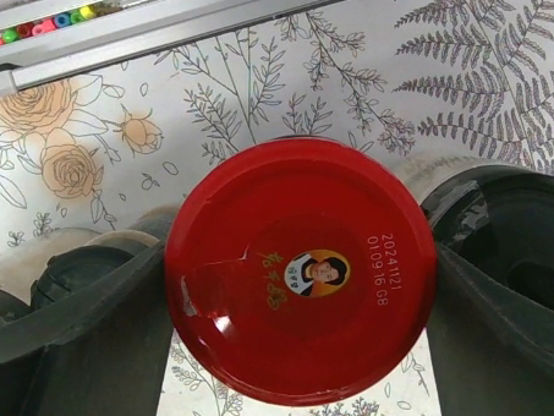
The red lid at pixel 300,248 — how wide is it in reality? Approximately 2.5 in.
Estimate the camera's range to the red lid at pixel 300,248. Its depth is about 4.9 in.
